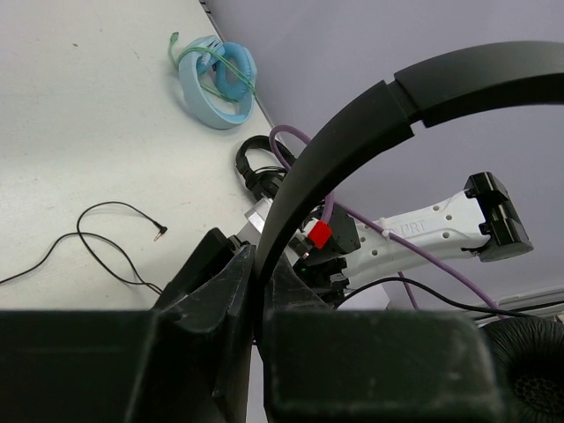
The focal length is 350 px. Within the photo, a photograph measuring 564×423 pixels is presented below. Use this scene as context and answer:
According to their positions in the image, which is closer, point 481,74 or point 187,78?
point 481,74

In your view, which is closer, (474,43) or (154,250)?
(154,250)

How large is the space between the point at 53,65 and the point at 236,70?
0.331 metres

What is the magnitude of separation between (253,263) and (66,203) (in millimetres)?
458

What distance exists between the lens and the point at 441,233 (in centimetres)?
40.6

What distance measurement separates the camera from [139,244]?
523 mm

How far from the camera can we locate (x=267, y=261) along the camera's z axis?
0.098 metres

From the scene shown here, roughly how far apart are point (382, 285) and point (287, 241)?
879 mm

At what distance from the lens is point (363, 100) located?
83 mm

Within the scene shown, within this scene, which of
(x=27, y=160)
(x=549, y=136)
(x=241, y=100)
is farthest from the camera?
(x=241, y=100)

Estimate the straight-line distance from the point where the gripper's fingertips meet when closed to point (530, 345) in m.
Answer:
0.127

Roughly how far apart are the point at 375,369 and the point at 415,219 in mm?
424

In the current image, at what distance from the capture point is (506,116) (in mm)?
637

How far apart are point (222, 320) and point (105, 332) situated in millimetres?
40

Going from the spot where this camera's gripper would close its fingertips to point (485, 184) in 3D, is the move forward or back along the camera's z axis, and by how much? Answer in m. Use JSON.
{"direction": "forward", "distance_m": 0.250}

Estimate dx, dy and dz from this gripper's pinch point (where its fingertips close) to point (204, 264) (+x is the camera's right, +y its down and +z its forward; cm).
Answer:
(-5.8, 2.8, 16.0)

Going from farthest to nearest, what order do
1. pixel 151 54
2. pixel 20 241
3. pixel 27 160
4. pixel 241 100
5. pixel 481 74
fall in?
pixel 241 100 > pixel 151 54 > pixel 27 160 > pixel 20 241 > pixel 481 74

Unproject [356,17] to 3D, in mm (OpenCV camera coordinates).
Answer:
(175, -428, 742)

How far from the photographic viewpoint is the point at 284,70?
87.8cm

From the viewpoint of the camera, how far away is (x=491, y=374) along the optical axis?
3.0cm

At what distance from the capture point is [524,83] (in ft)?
0.223

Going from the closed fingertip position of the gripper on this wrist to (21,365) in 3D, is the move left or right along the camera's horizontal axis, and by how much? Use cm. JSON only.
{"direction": "left", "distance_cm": 1.7}

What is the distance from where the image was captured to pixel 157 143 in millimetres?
619

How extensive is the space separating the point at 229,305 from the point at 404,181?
773 mm

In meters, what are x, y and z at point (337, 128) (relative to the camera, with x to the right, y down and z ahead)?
(0.015, -0.021, 0.086)

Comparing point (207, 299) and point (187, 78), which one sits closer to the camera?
point (207, 299)

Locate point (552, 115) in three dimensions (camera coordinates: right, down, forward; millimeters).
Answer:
(485, -175, 598)
